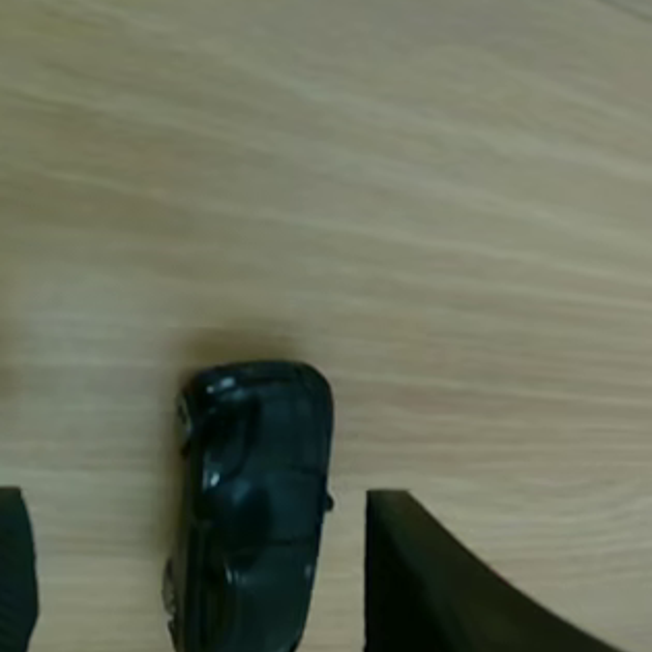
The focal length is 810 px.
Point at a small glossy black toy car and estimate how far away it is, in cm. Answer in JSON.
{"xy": [255, 421], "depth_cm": 14.2}
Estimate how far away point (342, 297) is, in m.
0.156
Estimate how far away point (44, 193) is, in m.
0.128
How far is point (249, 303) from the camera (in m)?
0.149
